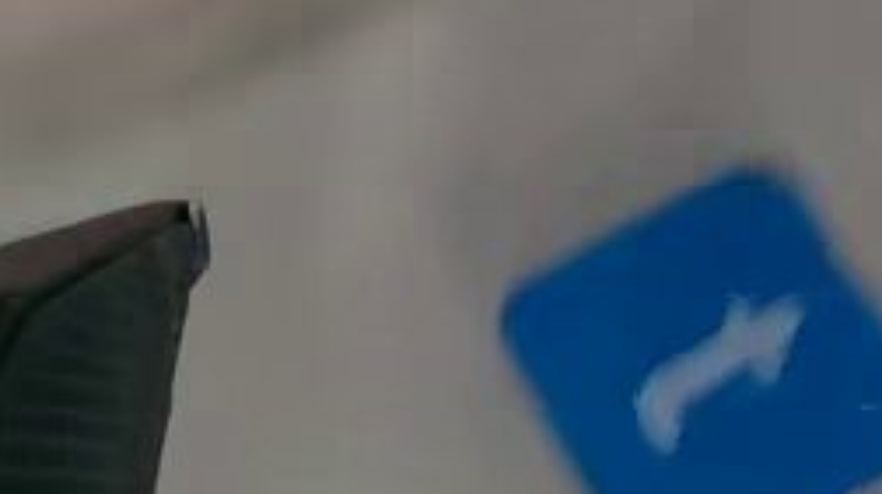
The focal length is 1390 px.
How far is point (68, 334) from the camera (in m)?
0.078
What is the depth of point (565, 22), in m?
0.149
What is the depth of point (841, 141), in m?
0.144
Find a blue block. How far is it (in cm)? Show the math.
Pixel: (726, 390)
Opposite edges: (572, 457), (859, 288)
Size in pixels = sqrt((859 - 572)^2 + (457 - 288)^2) = 333 px
True size: about 3.1 cm
Depth = focal length * true size / size in pixels = 1390 * 3.1 / 333 = 12.9 cm
